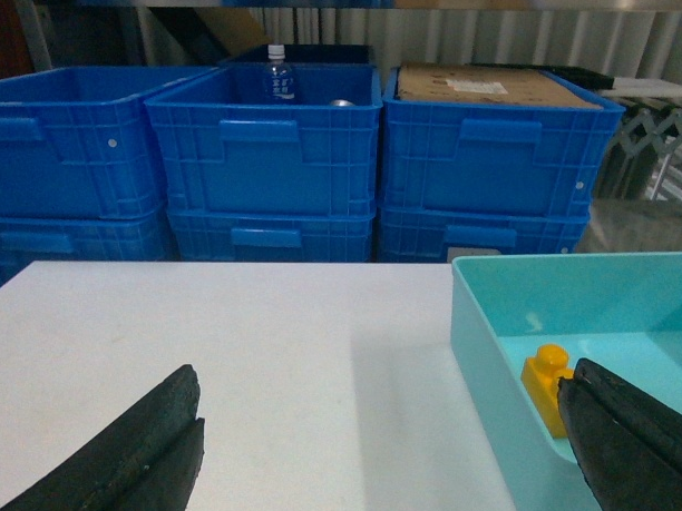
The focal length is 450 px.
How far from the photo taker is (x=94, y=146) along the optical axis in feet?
1.924

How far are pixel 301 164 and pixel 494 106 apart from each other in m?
0.269

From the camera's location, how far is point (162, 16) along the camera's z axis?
51.18 inches

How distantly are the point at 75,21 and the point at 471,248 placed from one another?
3.284 feet

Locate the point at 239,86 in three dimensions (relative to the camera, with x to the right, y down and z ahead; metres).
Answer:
(-0.212, -0.353, 0.954)

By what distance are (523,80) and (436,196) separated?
1.112 ft

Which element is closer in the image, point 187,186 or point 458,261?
point 458,261

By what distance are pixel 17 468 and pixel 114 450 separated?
38.9 cm

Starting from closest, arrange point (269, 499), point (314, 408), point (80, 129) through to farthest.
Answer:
point (269, 499), point (314, 408), point (80, 129)

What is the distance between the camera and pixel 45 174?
61.0 cm

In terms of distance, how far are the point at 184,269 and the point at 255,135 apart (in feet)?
0.689

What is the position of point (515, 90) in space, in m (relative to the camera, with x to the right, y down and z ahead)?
(0.293, -0.277, 0.762)

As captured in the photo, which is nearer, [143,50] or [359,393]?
[359,393]

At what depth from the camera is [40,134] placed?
0.575 metres

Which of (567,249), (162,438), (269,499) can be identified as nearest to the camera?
(162,438)

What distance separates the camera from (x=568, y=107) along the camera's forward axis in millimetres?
599

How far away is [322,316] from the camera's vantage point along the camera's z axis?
1.767 ft

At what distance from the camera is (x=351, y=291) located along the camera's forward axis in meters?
0.586

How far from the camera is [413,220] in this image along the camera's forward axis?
69.4cm

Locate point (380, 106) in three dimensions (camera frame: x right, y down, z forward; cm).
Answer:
(5.2, -19.5, 59.7)

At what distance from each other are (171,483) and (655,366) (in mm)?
518

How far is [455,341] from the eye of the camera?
1.534 ft

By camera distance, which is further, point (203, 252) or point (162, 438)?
point (203, 252)
